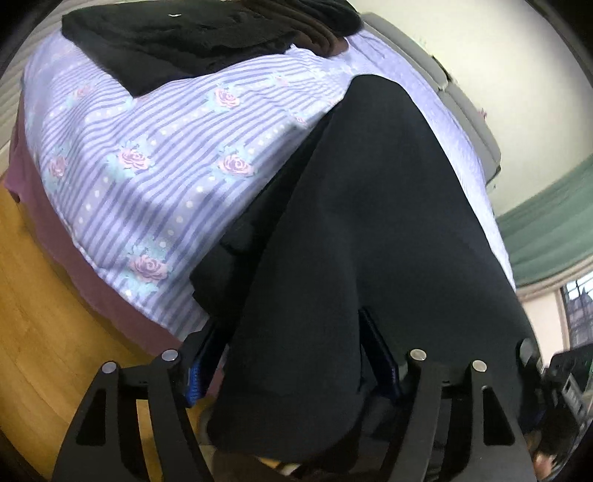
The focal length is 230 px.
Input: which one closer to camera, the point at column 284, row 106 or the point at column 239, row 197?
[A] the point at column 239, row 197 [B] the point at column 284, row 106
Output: [A] the point at column 239, row 197
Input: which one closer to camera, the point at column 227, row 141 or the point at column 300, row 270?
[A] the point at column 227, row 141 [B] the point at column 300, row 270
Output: [B] the point at column 300, row 270
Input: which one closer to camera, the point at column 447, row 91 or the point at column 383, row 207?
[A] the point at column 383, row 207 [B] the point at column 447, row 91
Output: [A] the point at column 383, row 207
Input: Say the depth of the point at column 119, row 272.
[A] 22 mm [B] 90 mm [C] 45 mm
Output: [B] 90 mm
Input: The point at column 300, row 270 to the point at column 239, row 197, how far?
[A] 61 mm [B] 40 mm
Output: [A] 61 mm
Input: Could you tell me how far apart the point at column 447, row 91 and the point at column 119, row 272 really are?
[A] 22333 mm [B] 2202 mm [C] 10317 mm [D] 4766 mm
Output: [B] 2202 mm
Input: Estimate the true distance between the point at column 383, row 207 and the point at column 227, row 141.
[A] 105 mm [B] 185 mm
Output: [A] 105 mm
